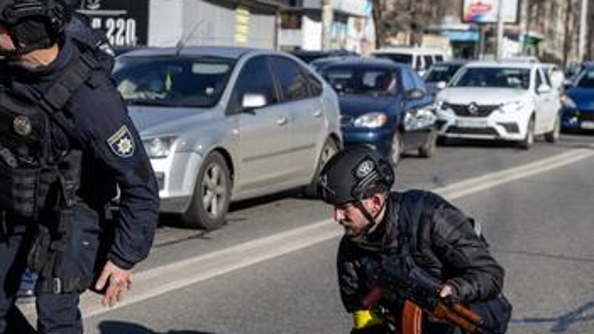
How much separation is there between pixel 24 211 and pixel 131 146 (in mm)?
442

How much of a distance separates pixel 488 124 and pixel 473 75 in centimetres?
204

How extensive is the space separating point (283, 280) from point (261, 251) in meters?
1.13

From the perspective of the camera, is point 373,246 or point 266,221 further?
point 266,221

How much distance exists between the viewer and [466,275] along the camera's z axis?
439 centimetres

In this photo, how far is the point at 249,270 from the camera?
8.52 m

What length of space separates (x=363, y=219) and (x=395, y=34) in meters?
51.2

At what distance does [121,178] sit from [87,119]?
0.23m

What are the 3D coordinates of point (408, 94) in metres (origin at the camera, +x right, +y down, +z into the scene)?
(1.62, -1.06, 17.68)

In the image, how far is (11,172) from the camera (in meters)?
4.03

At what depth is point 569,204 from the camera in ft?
44.5

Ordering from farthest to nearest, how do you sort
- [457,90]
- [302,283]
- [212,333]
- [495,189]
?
[457,90], [495,189], [302,283], [212,333]

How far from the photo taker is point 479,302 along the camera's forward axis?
4452mm

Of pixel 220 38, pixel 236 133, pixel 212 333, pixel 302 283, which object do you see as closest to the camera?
pixel 212 333

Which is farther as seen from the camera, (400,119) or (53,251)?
(400,119)

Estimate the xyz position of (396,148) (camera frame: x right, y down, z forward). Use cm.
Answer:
(136, -25, 1657)

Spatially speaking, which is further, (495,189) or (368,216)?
(495,189)

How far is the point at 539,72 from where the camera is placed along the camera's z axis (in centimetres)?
2351

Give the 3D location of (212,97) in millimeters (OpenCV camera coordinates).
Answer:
(-756, -621, 10687)

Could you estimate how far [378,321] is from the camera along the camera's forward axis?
4702mm

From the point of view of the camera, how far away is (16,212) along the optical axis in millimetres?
4082

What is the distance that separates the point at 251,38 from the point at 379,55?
8157 millimetres

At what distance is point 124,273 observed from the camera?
4013 millimetres
